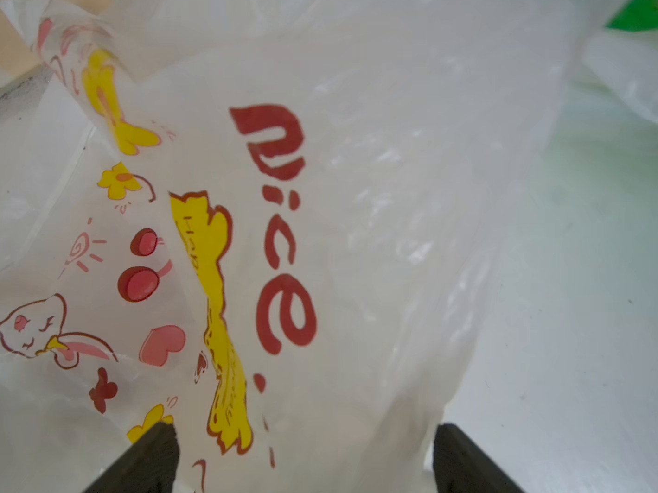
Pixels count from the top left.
What's the approach-axis offset to the plastic bag seen at x=127, y=323 from the fingertips? Roughly is fine. In the gripper's forward direction, the gap from the tips to the plastic bag seen at x=127, y=323 measures 12 cm.
What direction, left or right, puts the gripper in line with the plastic bag seen at x=127, y=323? With the gripper as reference, the plastic bag seen at x=127, y=323 sits to the left.
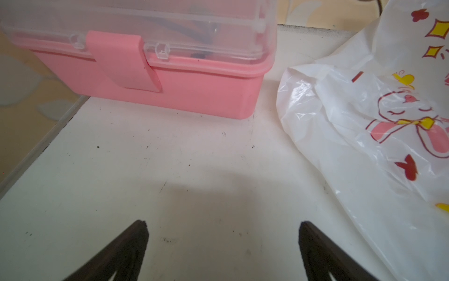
What's the approach-axis offset to the plastic bag seen at x=362, y=104 from the fingertips? Roughly is fine. In the gripper's forward direction, the gap from the tips to the plastic bag seen at x=362, y=104 measures 10 cm.
What direction, left or right, puts the gripper in line with the plastic bag seen at x=362, y=104? With the gripper as reference, the plastic bag seen at x=362, y=104 sits to the right.
